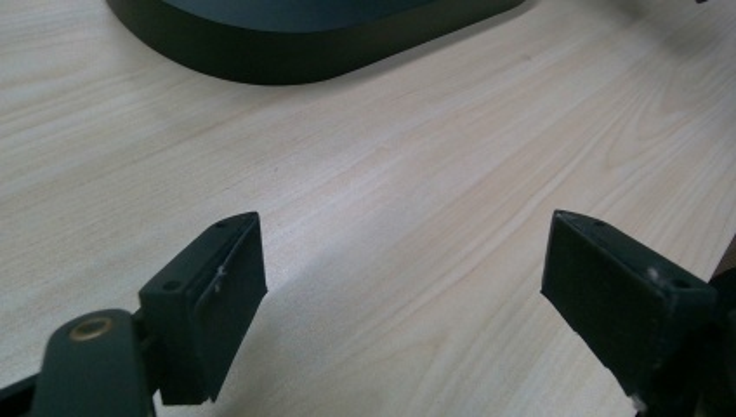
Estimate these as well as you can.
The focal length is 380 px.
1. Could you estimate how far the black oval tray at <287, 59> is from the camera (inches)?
about 6.3 inches
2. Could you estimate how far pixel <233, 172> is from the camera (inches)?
about 5.8 inches
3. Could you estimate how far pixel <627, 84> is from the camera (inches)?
about 9.6 inches
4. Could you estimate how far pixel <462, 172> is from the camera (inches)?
about 6.9 inches
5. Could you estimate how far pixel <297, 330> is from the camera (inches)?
about 5.0 inches
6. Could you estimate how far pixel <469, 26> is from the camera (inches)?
about 9.0 inches
